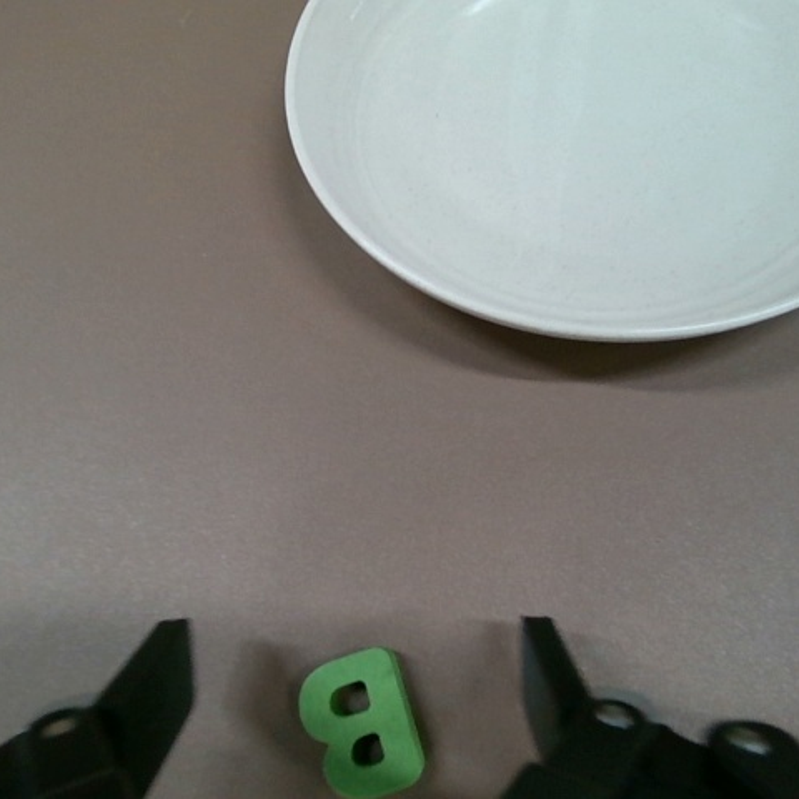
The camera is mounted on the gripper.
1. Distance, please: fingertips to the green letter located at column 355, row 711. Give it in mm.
18 millimeters
